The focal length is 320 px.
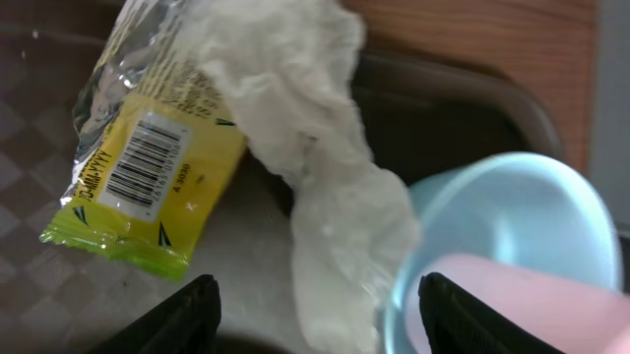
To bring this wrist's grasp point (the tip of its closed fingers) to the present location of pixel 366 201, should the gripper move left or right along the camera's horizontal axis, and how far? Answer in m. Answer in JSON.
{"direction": "right", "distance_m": 0.018}

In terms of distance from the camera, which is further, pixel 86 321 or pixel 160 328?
pixel 86 321

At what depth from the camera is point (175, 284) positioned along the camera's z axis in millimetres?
132

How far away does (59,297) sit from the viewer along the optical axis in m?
0.120

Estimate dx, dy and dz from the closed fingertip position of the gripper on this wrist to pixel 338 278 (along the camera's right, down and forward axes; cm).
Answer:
(0.8, 0.1, 1.6)

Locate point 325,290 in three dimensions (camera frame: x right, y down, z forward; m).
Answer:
(0.003, 0.040, 0.114)

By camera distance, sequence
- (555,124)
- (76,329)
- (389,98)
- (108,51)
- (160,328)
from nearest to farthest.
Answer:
(160,328), (108,51), (76,329), (389,98), (555,124)

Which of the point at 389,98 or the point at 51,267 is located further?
the point at 389,98

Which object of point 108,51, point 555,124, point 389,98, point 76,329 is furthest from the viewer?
point 555,124

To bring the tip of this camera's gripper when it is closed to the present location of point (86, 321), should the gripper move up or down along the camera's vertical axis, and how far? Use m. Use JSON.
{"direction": "down", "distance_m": 0.022}

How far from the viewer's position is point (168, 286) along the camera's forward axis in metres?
0.132

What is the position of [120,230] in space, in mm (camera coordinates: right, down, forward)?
(-62, 17, 101)

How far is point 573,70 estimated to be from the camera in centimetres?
19.3

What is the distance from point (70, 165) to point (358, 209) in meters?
0.108

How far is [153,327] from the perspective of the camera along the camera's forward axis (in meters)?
0.063

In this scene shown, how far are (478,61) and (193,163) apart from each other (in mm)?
156

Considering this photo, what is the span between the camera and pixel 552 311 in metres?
0.104

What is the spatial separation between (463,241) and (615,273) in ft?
0.206

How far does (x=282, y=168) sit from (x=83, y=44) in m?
0.087

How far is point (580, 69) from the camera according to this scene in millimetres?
195

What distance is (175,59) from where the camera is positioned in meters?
0.102

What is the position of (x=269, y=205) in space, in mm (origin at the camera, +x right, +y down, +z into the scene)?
(-21, 12, 142)

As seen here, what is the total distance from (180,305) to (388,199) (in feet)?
0.235

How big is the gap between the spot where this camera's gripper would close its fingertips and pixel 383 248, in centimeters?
2.8

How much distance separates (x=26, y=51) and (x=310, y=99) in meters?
0.102

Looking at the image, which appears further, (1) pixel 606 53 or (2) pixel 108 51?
(1) pixel 606 53

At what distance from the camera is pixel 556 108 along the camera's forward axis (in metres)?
0.191
